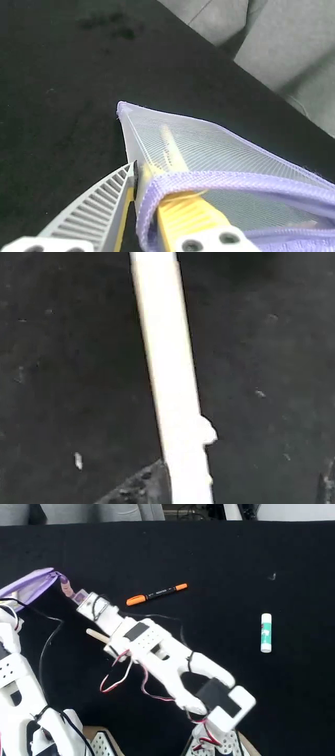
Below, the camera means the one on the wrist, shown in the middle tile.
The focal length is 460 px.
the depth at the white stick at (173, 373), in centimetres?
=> approx. 14.4 cm
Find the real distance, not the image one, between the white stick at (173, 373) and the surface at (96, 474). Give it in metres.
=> approx. 0.043 m
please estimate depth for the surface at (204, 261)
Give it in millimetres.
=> approx. 156 mm
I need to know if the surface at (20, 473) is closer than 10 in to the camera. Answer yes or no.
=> yes
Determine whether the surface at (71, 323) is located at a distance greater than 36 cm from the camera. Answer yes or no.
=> no
